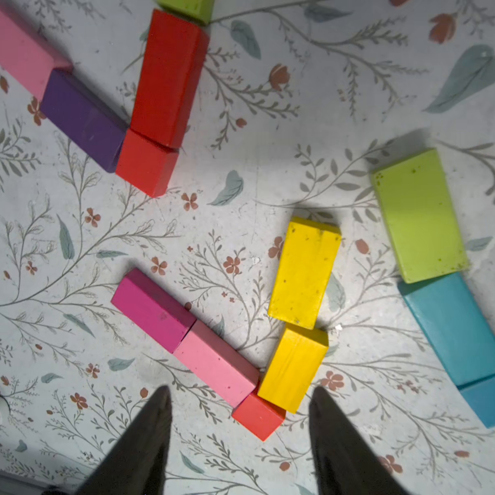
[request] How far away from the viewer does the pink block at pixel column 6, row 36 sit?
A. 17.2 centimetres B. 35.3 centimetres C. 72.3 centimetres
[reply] A.
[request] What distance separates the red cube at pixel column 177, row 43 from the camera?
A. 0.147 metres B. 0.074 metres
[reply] A.
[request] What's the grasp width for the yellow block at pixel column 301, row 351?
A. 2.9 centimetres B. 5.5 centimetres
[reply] A.
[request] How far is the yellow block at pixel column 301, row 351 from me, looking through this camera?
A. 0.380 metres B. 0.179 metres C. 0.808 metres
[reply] B.
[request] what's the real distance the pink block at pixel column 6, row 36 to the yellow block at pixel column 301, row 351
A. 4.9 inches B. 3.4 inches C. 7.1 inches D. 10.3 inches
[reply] D.
